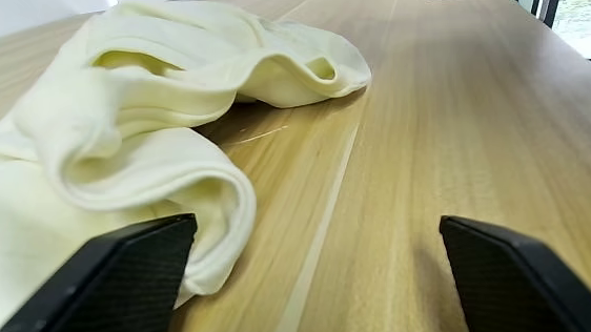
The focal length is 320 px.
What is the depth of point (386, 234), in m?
0.12
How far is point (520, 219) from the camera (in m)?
0.12
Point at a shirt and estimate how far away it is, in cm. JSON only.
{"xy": [150, 91], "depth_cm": 11.7}
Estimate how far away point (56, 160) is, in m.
0.09
